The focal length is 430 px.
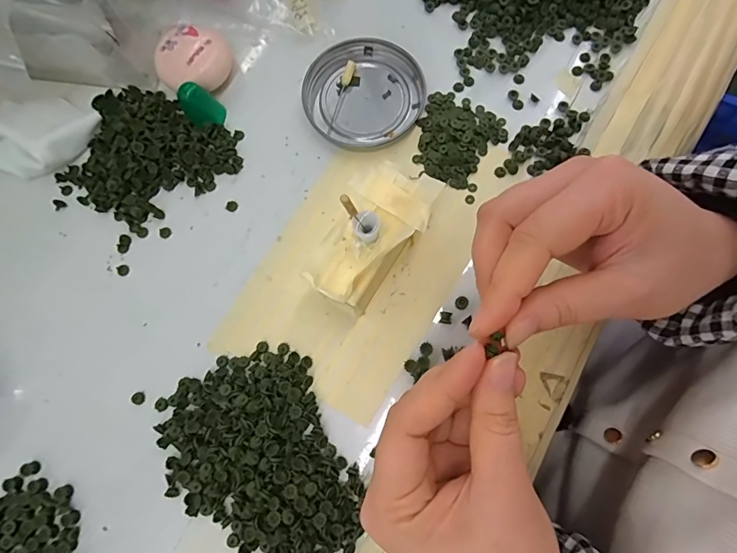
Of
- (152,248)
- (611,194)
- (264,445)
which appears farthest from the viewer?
(152,248)

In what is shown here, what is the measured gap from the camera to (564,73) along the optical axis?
0.946 ft

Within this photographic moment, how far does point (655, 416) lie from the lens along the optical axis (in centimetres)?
27.0

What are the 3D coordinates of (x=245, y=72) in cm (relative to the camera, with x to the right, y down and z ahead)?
(-8.5, -14.2, 30.9)

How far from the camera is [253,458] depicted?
0.764ft

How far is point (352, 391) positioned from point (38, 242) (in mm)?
224

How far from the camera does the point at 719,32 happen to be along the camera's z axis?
0.28 metres

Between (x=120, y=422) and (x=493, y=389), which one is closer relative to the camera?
(x=493, y=389)

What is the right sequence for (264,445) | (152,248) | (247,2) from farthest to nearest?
(247,2)
(152,248)
(264,445)

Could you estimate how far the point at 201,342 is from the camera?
0.872ft

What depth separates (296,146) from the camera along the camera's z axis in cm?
29.1

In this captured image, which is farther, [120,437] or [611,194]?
[120,437]

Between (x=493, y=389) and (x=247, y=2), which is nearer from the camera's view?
(x=493, y=389)

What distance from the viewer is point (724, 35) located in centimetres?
28.1

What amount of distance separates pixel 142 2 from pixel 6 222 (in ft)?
0.57

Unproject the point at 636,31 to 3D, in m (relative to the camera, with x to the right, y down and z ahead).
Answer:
(0.182, -0.166, 0.287)

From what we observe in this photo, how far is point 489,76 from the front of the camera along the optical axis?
0.956ft

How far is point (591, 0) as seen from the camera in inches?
11.41

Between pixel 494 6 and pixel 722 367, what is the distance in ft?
0.88

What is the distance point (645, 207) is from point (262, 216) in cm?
21.2

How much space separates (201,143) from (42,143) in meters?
0.10

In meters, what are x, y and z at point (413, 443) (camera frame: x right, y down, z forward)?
(0.017, 0.064, 0.163)

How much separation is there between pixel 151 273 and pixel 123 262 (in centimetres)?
2.0
